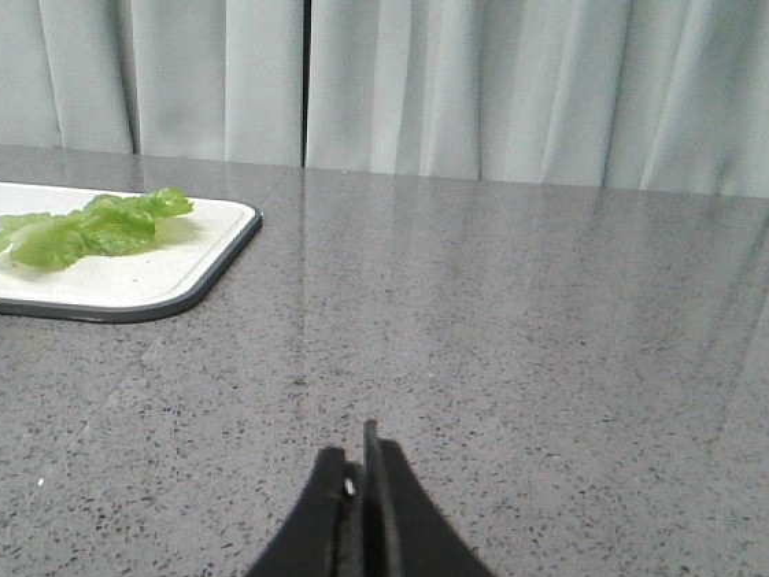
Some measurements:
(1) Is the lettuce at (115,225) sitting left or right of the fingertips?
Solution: Looks like left.
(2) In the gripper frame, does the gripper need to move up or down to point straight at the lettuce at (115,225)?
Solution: It's down.
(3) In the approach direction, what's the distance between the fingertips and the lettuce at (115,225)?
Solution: Roughly 14.2 in ahead of the tips.
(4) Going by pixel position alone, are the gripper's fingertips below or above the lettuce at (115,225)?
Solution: The gripper's fingertips appear below the lettuce at (115,225) in the photo.
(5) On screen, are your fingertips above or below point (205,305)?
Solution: The fingertips appear below point (205,305) in the picture.
